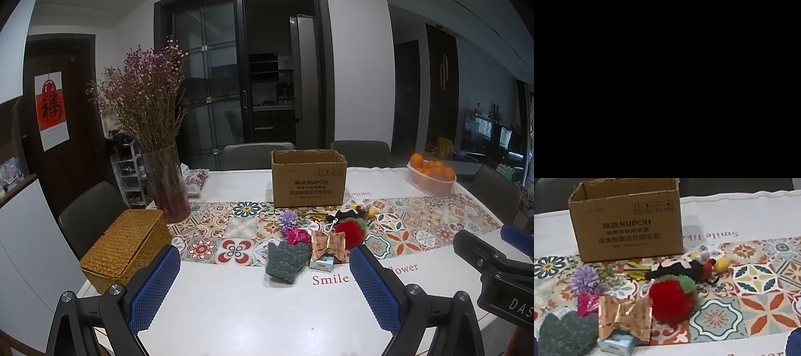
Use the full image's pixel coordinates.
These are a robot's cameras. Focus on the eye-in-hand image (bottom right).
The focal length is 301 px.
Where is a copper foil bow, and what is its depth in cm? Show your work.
Pixel: (625, 315)
Edges: (598, 318), (651, 321)
Size in pixels = √((651 − 598)² + (321 − 318)²) = 53 px
Actual size ≈ 8.1 cm
Distance from the camera = focal length × actual size ÷ size in pixels = 301 × 8.1 ÷ 53 = 46.0 cm
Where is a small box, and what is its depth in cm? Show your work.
Pixel: (616, 344)
Edges: (605, 338), (635, 348)
Size in pixels = √((635 − 605)² + (348 − 338)²) = 32 px
Actual size ≈ 4.8 cm
Distance from the camera = focal length × actual size ÷ size in pixels = 301 × 4.8 ÷ 32 = 45.1 cm
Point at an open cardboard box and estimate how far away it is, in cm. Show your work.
Pixel: (626, 216)
Edges: (571, 223), (680, 212)
Size in pixels = √((680 − 571)² + (223 − 212)²) = 110 px
Actual size ≈ 23.0 cm
Distance from the camera = focal length × actual size ÷ size in pixels = 301 × 23.0 ÷ 110 = 62.9 cm
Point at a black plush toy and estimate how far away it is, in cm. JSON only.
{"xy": [682, 270], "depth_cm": 53.1}
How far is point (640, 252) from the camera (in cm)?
65.9
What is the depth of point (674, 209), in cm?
60.3
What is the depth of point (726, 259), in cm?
58.1
